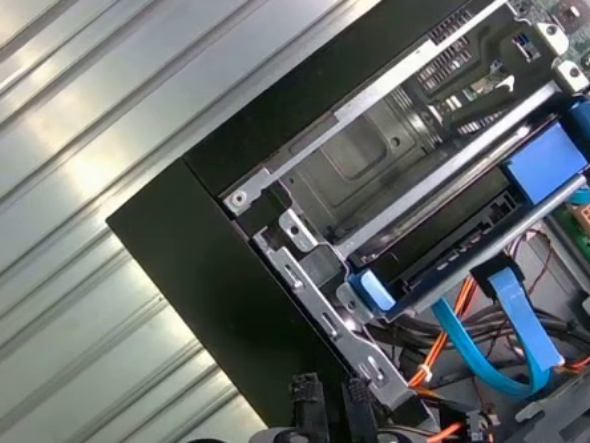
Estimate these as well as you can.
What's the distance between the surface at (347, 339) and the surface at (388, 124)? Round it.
Around 20 cm, point to point.
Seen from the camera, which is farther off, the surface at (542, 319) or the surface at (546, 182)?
The more distant is the surface at (542, 319).
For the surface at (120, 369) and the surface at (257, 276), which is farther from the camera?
The surface at (120, 369) is farther.
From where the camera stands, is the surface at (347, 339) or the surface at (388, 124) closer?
The surface at (347, 339) is closer to the camera.
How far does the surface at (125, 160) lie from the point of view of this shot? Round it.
About 36 cm from the camera.
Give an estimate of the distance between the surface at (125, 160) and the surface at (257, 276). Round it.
The distance is about 21 cm.
